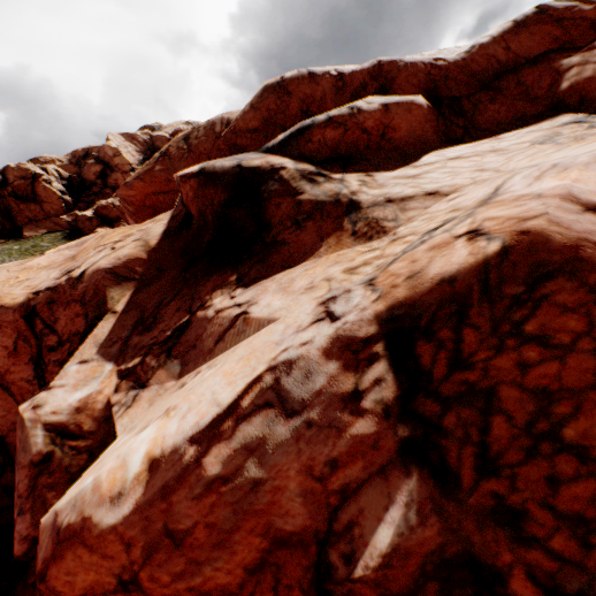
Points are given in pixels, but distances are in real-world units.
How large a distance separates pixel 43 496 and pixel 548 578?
10.6 m

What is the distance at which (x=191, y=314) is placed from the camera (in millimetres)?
11656

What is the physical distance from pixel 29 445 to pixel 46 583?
198 inches

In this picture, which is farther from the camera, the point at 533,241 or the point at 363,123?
the point at 363,123

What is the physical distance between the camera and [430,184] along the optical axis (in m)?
10.5

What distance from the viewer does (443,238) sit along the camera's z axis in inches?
265

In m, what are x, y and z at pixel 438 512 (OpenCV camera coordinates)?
(1.77, 2.68, 4.70)

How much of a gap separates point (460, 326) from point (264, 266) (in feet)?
24.2

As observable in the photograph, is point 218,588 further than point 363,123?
No

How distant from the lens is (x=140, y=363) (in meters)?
11.1

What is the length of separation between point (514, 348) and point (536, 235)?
1.64 m

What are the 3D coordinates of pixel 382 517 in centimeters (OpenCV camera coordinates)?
(108, 277, 480)

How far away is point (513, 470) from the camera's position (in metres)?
4.50

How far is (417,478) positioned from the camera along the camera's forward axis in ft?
15.9

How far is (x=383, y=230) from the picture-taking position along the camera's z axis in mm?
9823

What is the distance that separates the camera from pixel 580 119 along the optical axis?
476 inches

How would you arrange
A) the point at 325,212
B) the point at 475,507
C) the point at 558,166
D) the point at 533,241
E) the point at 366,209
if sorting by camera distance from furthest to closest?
the point at 325,212
the point at 366,209
the point at 558,166
the point at 533,241
the point at 475,507

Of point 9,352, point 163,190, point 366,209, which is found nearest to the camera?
point 366,209

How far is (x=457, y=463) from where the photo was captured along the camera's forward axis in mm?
4858

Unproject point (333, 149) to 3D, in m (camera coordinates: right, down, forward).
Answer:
(1.44, -6.10, 14.66)

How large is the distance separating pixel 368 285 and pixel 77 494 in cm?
630

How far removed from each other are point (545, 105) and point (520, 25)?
546 cm

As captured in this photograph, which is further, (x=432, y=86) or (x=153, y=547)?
(x=432, y=86)
